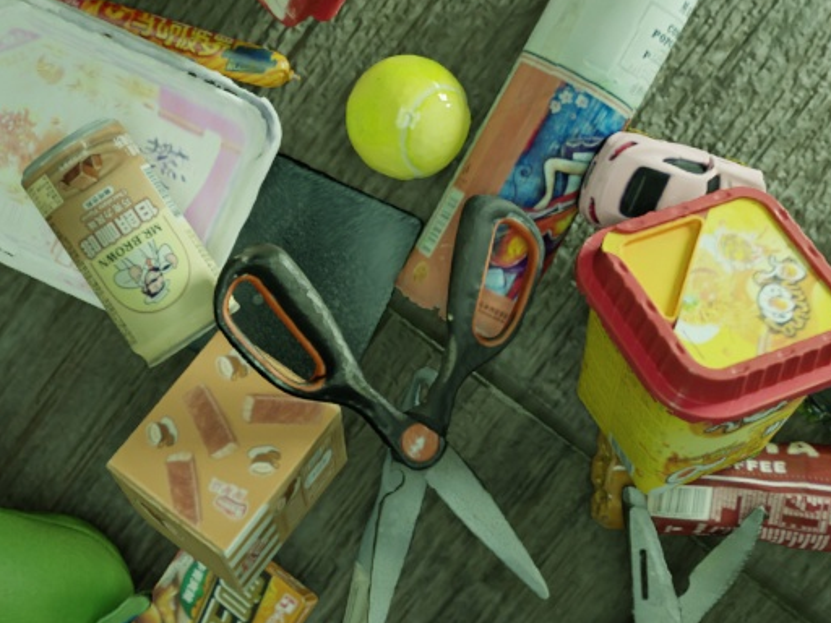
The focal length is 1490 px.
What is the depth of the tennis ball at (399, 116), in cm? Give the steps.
Edge pixels: (406, 54), (406, 180)
Physical span ~ 6.6 cm
Apparent span = 180 - 54 = 126 px
Distance from the camera = focal length * physical span / apparent span = 1490 * 6.6 / 126 = 78.0 cm
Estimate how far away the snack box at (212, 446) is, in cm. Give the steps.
Edge pixels: (338, 406), (210, 570)
Physical span ~ 10.7 cm
Apparent span = sqrt((338 - 210)**2 + (570 - 406)**2) = 208 px
Distance from the camera = focal length * physical span / apparent span = 1490 * 10.7 / 208 = 76.6 cm
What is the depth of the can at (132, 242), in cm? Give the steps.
Edge pixels: (61, 140), (198, 339)
Physical span ~ 12.0 cm
Apparent span = sqrt((198 - 61)**2 + (339 - 140)**2) = 242 px
Distance from the camera = focal length * physical span / apparent span = 1490 * 12.0 / 242 = 73.9 cm
